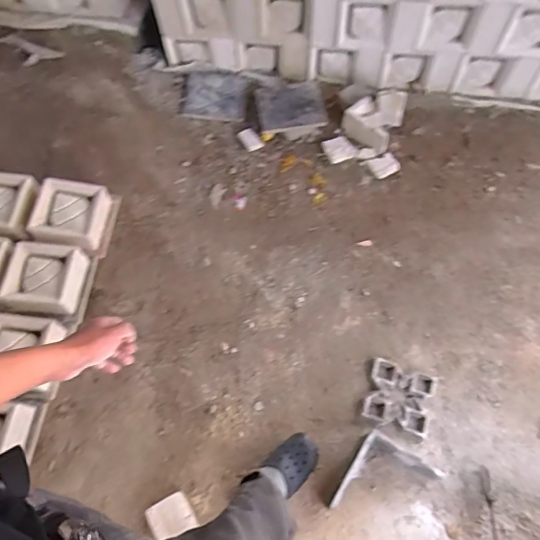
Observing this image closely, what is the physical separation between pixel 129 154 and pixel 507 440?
5.334ft

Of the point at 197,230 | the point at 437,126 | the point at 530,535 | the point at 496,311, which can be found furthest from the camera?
the point at 437,126

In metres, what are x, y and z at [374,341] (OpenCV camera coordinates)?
(0.335, 0.229, 1.446)

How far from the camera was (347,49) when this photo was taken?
189.3 centimetres

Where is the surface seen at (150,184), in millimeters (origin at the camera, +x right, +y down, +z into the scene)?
(-458, -328, 1744)

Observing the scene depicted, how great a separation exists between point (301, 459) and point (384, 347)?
1.427 feet

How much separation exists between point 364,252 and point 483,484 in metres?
0.790

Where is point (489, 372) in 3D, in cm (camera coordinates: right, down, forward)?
(67.8, 31.7, 139.9)

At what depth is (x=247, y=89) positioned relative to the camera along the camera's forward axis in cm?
194.2

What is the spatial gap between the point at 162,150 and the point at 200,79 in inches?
16.32

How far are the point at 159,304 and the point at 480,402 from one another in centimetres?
106.6

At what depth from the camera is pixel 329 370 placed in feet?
4.657

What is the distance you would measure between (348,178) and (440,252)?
0.443m

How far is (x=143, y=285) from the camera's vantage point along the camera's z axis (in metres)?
1.563

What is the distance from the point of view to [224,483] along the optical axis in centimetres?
128.0

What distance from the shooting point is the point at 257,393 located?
139.9cm

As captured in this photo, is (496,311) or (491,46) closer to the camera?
(496,311)

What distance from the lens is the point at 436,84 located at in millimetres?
1955

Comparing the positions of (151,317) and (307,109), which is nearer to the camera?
(151,317)

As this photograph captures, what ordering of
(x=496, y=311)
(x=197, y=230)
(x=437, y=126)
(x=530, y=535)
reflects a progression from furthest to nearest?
(x=437, y=126)
(x=197, y=230)
(x=496, y=311)
(x=530, y=535)

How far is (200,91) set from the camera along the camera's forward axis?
196.0 centimetres

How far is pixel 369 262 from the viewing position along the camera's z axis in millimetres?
1586

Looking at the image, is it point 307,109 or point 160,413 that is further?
point 307,109
